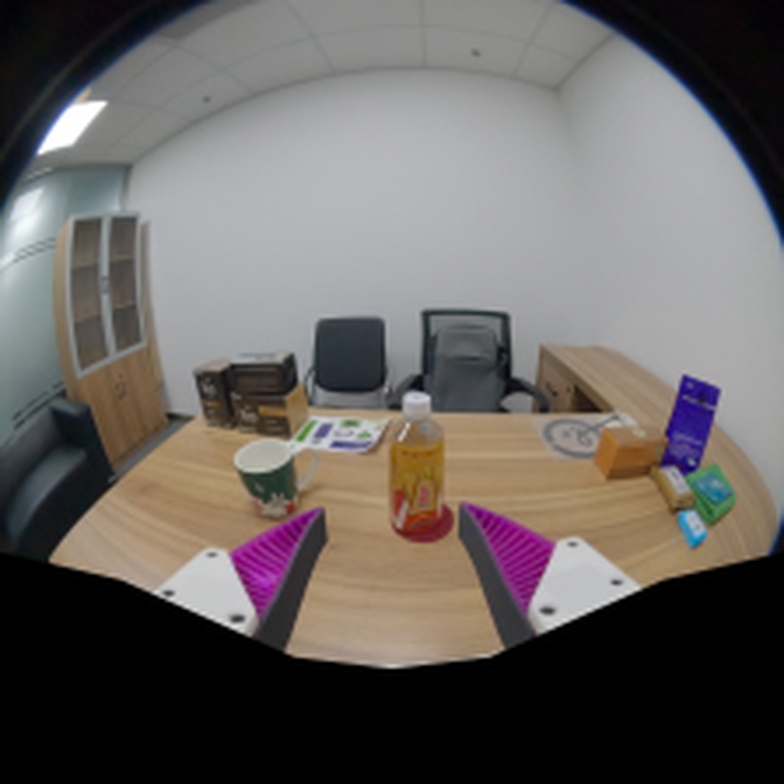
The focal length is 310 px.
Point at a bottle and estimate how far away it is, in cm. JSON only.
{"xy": [418, 509], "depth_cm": 35.5}
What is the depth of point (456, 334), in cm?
123.3
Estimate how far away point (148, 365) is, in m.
1.93
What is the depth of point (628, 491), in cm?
39.7
